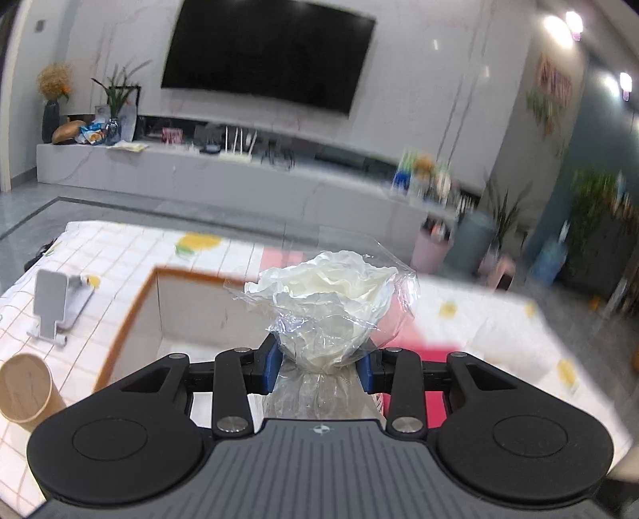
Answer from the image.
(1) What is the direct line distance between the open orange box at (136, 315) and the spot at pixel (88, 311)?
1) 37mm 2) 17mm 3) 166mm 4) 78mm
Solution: 3
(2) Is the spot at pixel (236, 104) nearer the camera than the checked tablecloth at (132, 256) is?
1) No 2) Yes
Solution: 1
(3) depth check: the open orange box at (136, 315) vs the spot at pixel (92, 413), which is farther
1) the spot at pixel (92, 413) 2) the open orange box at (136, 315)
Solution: 2
